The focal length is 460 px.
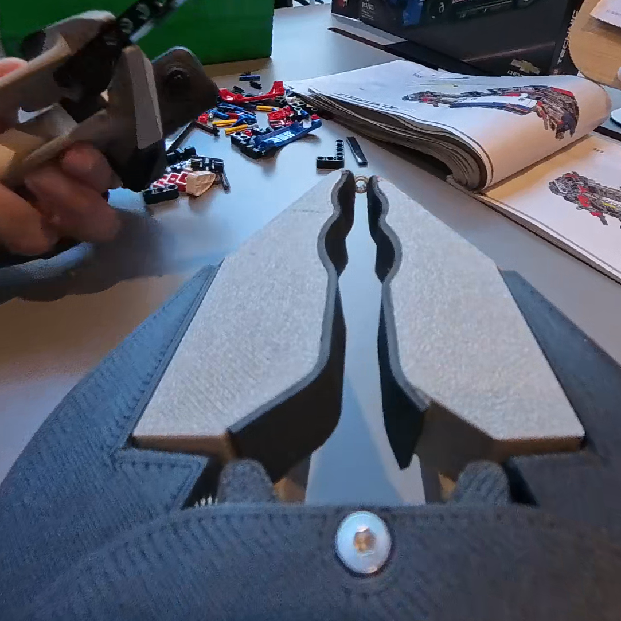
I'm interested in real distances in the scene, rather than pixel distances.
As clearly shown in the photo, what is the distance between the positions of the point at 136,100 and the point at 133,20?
1.50 inches

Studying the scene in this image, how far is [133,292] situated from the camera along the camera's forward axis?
27.0 cm

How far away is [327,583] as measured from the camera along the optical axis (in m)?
0.05

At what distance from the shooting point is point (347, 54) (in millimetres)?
578

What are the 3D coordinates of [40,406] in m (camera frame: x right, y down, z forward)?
(-0.113, 0.037, 0.223)

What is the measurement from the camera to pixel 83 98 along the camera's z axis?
22.9 centimetres

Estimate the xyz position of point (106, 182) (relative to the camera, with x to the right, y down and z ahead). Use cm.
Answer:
(-10.7, -7.1, 25.2)

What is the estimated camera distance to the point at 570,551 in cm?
5.2

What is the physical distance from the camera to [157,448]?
7.1 cm

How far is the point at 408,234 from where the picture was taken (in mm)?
103

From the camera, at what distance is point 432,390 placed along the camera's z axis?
72mm

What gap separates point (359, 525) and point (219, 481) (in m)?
0.02

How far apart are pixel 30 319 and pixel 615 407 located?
0.876 ft

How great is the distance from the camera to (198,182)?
13.01 inches

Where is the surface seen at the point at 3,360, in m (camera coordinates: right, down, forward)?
(-0.141, 0.019, 0.241)
